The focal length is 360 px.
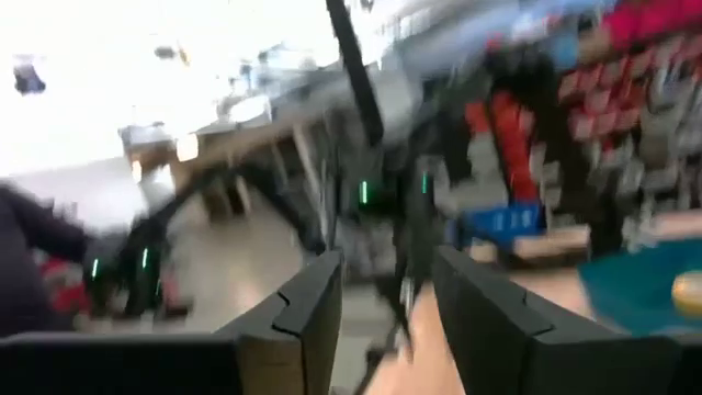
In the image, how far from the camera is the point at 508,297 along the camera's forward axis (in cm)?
7.1

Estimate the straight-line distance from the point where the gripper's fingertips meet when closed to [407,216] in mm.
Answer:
296

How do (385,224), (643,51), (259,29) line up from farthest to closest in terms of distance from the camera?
(259,29)
(643,51)
(385,224)

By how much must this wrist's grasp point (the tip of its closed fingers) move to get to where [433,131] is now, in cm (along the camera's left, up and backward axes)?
(-8.4, 9.9, -30.7)

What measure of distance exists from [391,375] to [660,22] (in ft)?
7.017

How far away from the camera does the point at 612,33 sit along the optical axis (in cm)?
180.7

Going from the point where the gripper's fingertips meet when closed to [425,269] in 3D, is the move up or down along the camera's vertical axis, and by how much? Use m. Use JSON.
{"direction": "down", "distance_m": 0.056}

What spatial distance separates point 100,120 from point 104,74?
0.466 m

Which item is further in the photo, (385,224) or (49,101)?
(49,101)

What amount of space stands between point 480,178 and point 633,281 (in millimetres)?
2308

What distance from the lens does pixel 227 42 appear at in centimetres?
413.1

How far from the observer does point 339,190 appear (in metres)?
0.392

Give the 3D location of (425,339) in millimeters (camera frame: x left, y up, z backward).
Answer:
(-126, -244, -621)

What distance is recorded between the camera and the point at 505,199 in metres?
2.698

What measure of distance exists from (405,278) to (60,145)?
415.7 cm

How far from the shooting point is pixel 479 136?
270.6 cm

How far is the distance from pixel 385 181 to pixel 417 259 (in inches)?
3.63

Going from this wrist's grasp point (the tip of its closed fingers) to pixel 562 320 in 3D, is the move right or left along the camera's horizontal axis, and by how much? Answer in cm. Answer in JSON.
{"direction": "right", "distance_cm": 2.6}

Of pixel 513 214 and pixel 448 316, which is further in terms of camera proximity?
pixel 513 214

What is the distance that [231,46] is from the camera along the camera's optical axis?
13.687 feet

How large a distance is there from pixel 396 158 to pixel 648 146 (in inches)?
81.03

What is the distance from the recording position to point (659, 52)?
67.61 inches

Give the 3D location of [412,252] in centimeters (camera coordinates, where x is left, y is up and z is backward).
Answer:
(-6.7, -5.8, -39.5)

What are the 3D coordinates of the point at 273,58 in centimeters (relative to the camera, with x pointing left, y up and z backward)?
(98.8, 176.7, -444.3)

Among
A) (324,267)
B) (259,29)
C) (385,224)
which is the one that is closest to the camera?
(324,267)

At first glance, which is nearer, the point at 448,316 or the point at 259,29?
the point at 448,316

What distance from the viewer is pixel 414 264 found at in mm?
393
